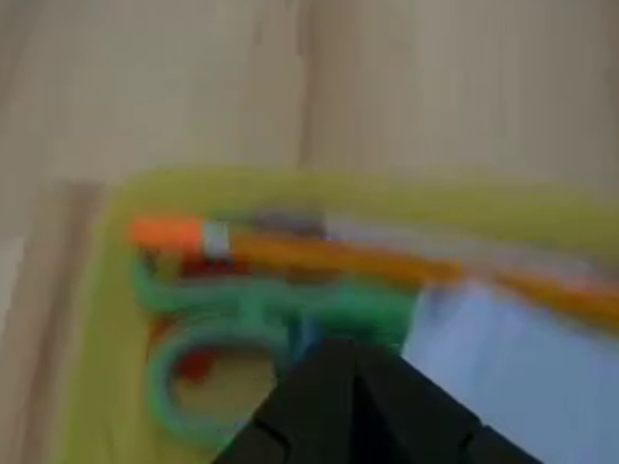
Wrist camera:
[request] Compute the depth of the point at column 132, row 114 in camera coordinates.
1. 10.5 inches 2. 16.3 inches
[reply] 1.
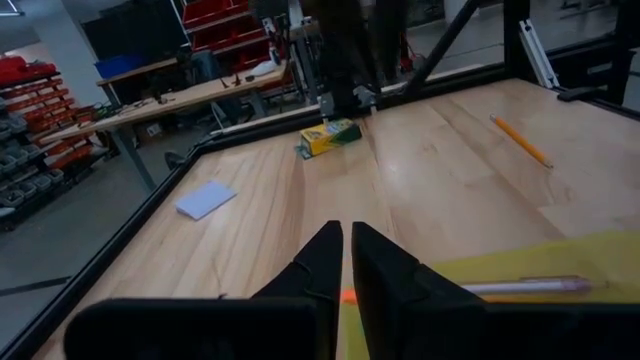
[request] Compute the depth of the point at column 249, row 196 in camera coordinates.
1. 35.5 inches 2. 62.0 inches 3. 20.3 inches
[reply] 3.
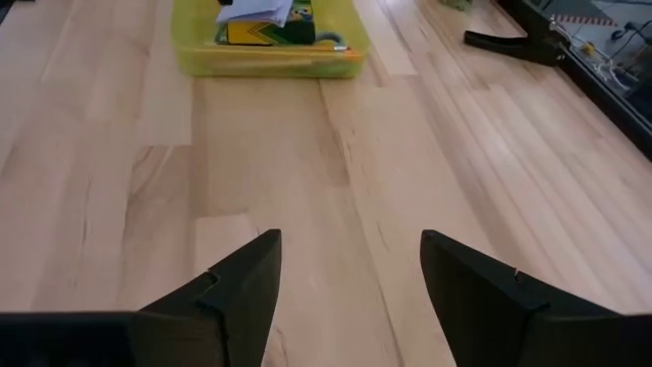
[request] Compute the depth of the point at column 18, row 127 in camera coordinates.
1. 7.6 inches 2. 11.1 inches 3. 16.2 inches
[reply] 2.
